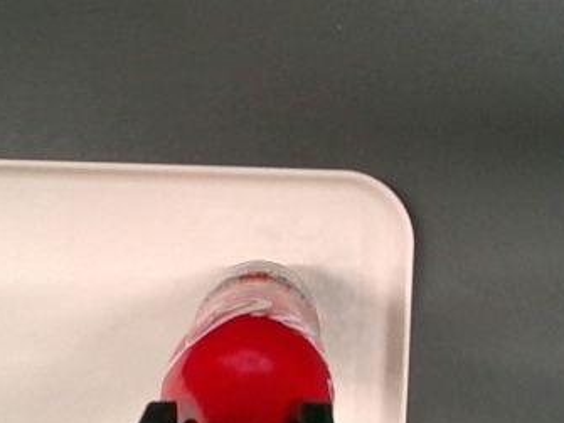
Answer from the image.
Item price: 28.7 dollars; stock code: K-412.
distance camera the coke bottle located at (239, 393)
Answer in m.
0.146
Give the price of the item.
The item's price is 28.7 dollars.
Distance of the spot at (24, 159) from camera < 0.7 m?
yep
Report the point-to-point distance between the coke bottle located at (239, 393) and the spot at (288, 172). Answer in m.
0.177
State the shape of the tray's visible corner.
Smoothly rounded
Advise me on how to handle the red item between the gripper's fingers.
Hold it gently without crushing it.
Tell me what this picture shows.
A red, bottle-like object with white markings and a clear end is between dark gripper fingertips above a cream tray on a dark grey surface.
